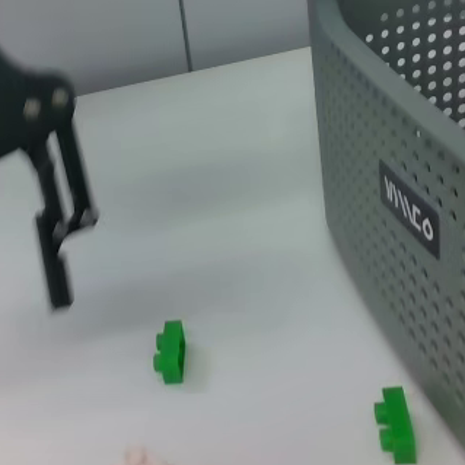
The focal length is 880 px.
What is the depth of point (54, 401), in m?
0.446
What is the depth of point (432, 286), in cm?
36.0
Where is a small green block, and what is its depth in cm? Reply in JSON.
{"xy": [395, 430], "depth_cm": 38.2}
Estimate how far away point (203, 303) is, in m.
0.494
